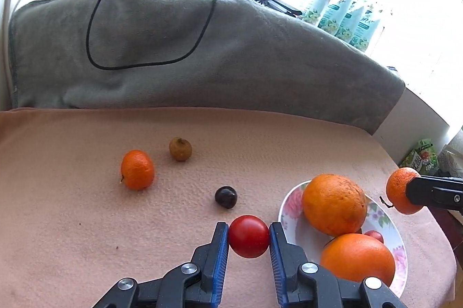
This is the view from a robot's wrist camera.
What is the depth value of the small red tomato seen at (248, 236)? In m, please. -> 0.110 metres
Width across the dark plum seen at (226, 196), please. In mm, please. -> 24 millimetres
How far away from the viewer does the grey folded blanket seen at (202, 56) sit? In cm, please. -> 24.8 centimetres
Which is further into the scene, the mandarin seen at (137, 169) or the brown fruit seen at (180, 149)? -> The brown fruit
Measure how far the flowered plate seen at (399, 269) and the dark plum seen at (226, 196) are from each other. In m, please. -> 0.223 metres
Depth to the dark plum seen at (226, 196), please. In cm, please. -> 21.6 centimetres
